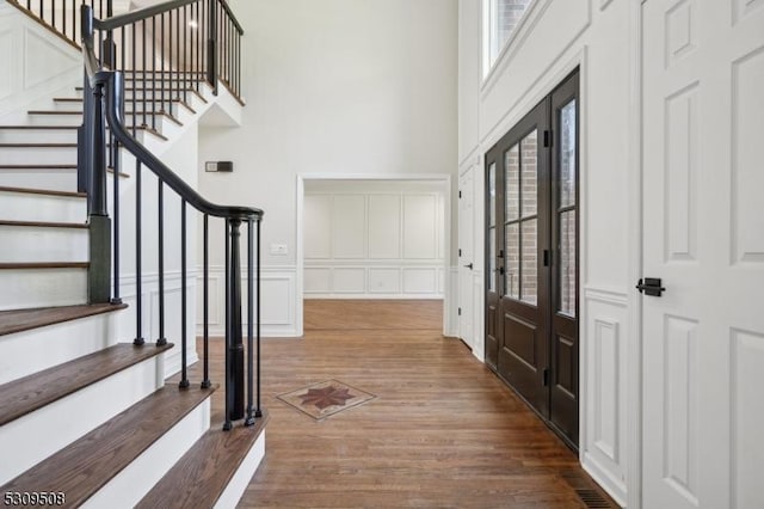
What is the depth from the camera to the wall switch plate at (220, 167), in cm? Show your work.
Opposite edges: (204, 166), (233, 166)
Actual size across the view: about 36.1 cm
Apparent size = 233 - 204 = 29 px
Focal length: about 370 px
Depth = focal length * actual size / apparent size = 370 * 36.1 / 29 = 460.6 cm
